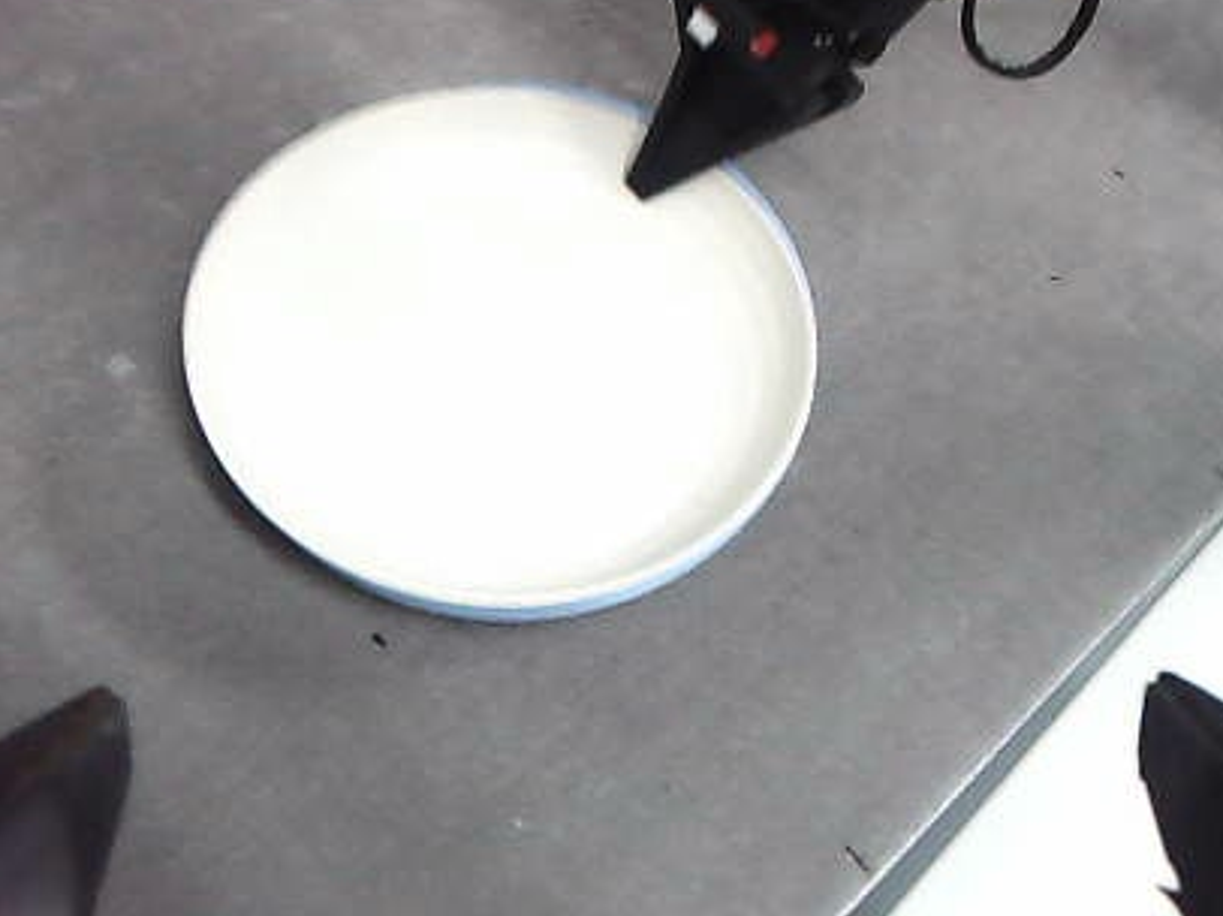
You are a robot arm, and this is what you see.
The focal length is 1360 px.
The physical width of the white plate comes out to 21.9 centimetres.
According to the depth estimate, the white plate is 48.1 centimetres from the camera.
